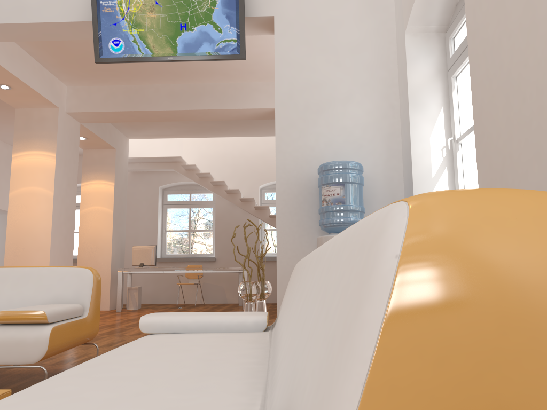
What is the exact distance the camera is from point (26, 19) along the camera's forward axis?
14.8ft

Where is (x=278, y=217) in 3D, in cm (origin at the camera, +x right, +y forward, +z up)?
(4, 414, -11)

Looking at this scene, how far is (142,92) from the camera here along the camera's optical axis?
6958 millimetres

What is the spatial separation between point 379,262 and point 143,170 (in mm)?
10421

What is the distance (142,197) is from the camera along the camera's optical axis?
10769mm

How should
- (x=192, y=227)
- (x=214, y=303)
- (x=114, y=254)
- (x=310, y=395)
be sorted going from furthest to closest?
(x=192, y=227) > (x=214, y=303) > (x=114, y=254) > (x=310, y=395)

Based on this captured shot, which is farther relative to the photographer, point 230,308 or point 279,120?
point 230,308

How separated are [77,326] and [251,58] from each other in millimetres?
4391

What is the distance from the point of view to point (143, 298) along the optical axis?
411 inches

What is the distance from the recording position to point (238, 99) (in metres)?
6.89

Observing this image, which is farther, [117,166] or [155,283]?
[155,283]

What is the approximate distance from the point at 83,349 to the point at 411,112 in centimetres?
334

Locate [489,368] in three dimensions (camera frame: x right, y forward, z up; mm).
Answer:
(130, 286, -98)

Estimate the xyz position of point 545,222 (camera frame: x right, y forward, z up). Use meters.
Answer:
(0.18, 0.32, -0.01)

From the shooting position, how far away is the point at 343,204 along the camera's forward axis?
3703 mm

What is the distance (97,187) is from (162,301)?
9.92 feet

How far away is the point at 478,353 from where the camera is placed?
0.29m

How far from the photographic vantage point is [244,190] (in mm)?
10709

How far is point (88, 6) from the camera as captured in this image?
4.51 m

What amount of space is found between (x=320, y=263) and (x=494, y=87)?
6.34 feet

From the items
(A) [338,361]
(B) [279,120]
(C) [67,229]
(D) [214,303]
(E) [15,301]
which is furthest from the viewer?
(D) [214,303]

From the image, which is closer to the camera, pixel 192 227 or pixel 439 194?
pixel 439 194

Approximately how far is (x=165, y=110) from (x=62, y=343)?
16.0 ft
